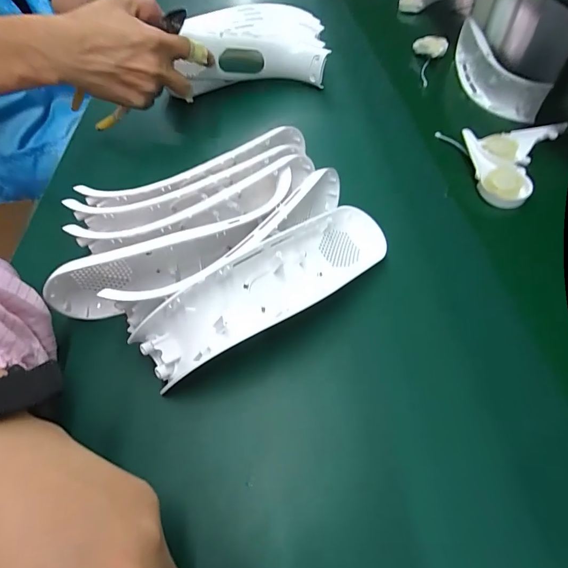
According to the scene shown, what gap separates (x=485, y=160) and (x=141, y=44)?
346mm

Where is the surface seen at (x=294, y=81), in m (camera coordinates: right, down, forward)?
(0.013, -0.263, 0.467)

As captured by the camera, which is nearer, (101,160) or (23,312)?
(23,312)

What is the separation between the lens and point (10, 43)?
0.313m

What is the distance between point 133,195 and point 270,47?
0.941 feet

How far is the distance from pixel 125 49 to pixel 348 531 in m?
0.514

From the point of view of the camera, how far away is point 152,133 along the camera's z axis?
1.359ft

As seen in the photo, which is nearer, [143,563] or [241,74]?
[143,563]

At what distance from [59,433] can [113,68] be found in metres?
0.334

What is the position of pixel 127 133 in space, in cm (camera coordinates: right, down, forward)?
(-17.8, -17.1, 41.0)

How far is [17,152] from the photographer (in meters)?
0.613

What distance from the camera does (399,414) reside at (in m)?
0.400

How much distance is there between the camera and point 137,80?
351 mm

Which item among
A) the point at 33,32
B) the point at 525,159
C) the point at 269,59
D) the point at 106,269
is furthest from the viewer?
the point at 269,59

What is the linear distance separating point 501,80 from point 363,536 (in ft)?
1.721

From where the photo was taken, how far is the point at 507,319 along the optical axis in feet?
1.208

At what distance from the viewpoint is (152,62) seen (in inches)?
13.64

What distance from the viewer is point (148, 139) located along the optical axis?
0.411 metres

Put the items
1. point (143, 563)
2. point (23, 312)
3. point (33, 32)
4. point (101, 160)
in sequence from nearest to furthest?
1. point (143, 563)
2. point (23, 312)
3. point (33, 32)
4. point (101, 160)

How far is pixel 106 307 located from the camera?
0.263 m

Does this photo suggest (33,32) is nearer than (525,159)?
Yes

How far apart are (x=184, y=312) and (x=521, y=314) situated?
0.334 m

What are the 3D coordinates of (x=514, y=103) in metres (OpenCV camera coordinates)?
(0.270, -0.211, 0.421)
